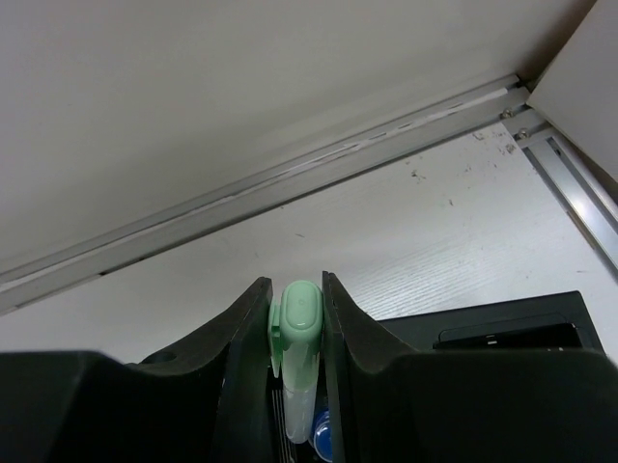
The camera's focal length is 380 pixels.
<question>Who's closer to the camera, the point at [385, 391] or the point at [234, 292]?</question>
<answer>The point at [385, 391], it seems.</answer>
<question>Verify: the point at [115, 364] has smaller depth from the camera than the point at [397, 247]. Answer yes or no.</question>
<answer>yes</answer>
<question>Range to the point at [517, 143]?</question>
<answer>Estimated at 16.0 in.</answer>
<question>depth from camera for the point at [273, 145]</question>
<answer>14.9 in, roughly.</answer>
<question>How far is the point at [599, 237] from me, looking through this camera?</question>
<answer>Roughly 14.2 in from the viewpoint.</answer>
